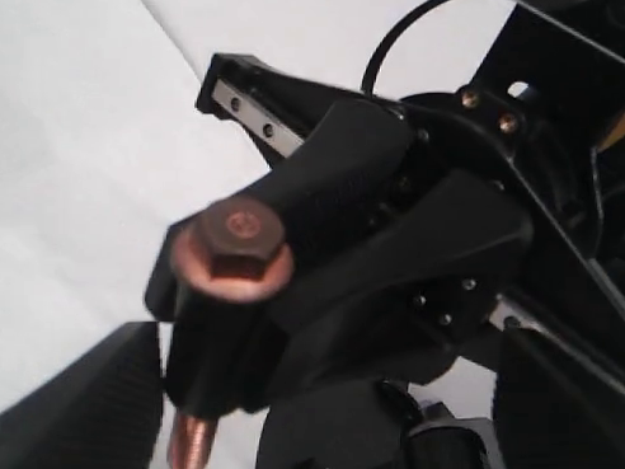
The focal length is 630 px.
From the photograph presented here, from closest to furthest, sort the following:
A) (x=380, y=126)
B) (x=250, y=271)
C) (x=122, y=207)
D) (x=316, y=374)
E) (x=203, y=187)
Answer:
1. (x=250, y=271)
2. (x=316, y=374)
3. (x=380, y=126)
4. (x=122, y=207)
5. (x=203, y=187)

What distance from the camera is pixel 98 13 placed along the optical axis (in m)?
0.64

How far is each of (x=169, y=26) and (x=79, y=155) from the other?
0.25 metres

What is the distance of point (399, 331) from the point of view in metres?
0.14

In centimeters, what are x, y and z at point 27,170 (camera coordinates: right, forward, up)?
(-21.7, 48.5, 4.9)

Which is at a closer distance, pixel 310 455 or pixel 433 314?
pixel 433 314

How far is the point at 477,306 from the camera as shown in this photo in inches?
5.40

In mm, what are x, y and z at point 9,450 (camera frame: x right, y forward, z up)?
(-35, 76, -25)

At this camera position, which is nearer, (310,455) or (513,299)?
(513,299)

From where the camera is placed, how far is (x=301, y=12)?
2.162 ft

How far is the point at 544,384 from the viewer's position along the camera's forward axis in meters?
0.10

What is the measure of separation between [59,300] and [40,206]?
76 mm

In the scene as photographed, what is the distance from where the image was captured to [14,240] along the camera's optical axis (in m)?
0.45

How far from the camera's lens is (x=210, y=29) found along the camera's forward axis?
2.286 ft

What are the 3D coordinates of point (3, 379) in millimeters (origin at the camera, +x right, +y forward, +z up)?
(-190, 400, -89)

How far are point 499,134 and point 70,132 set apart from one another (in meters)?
0.46

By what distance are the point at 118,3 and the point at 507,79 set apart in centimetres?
60.1

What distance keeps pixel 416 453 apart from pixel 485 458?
0.05 metres

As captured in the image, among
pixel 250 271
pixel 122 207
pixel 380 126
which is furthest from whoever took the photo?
pixel 122 207

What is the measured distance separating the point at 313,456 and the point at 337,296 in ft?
1.66

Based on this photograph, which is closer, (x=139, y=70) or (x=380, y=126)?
(x=380, y=126)

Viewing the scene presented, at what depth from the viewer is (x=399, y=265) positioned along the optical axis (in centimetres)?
12.5

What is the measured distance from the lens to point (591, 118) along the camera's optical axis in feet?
0.57
